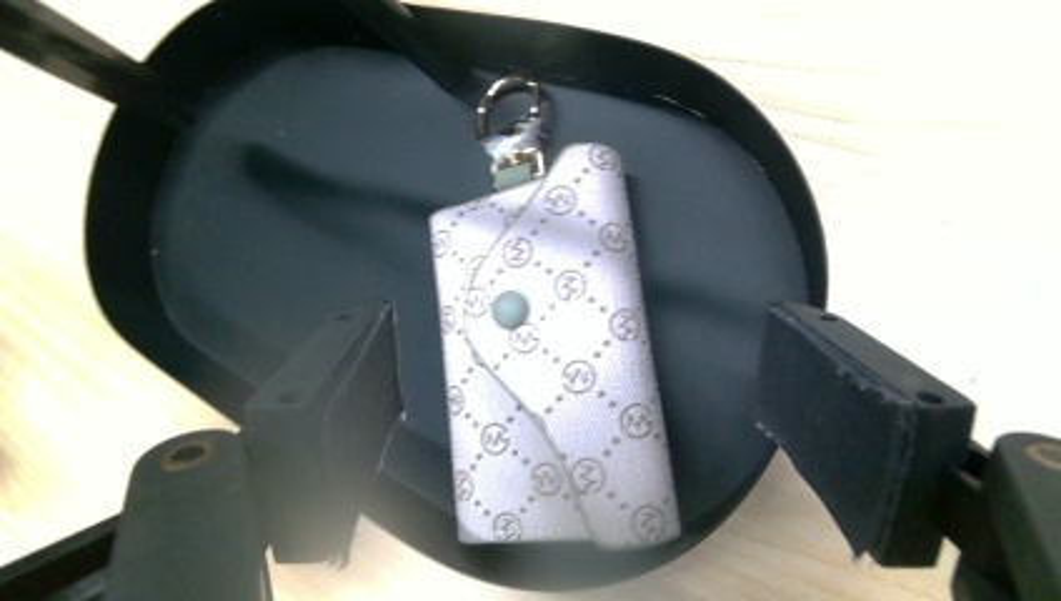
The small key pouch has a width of 5.9 cm.
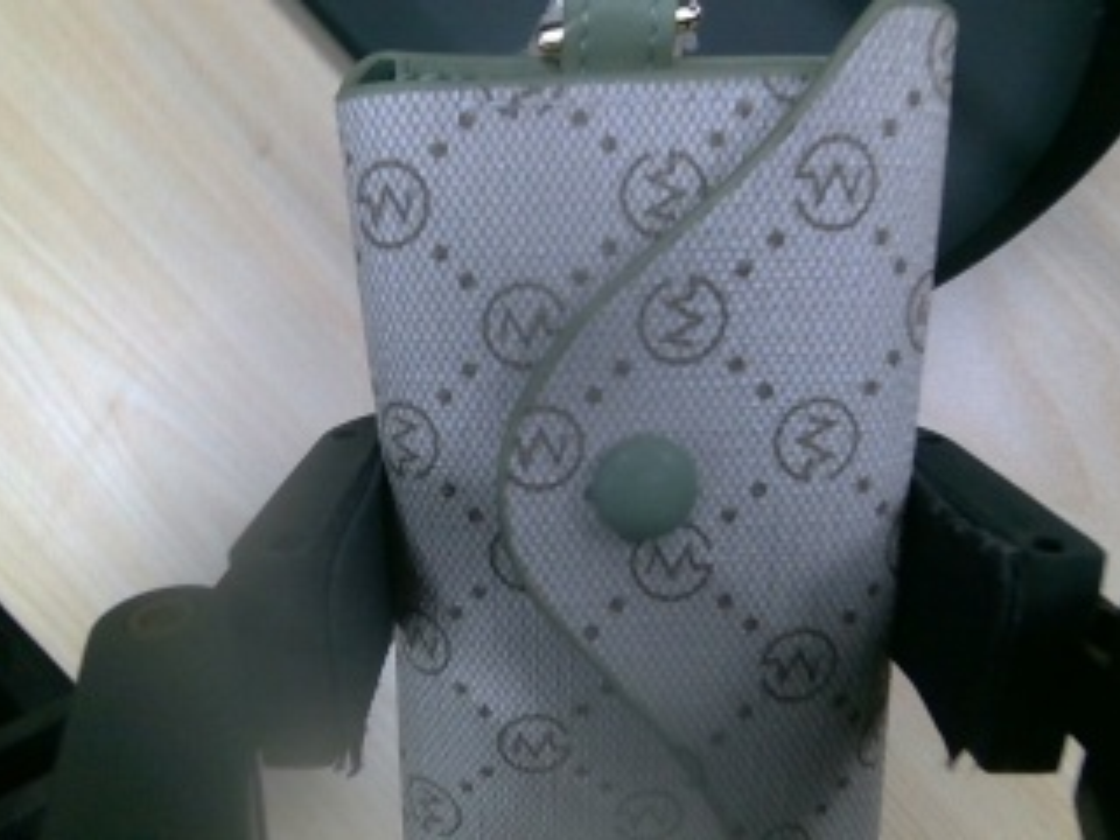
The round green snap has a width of 1.0 cm.
